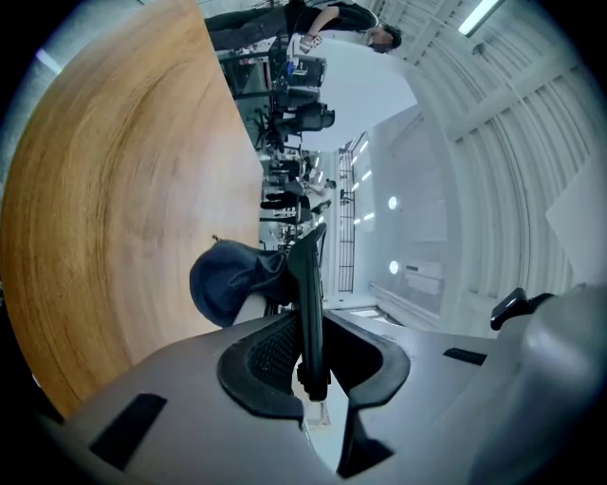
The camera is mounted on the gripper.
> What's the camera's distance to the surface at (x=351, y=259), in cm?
about 652.4 centimeters
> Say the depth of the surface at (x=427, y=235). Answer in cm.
about 399.9 centimeters
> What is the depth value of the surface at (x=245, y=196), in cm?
about 65.3 centimeters
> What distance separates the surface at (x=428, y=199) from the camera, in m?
about 3.888 meters
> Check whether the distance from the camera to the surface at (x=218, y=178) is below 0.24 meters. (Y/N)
N
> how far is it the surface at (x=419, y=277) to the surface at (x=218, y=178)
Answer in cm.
about 584.7 centimeters
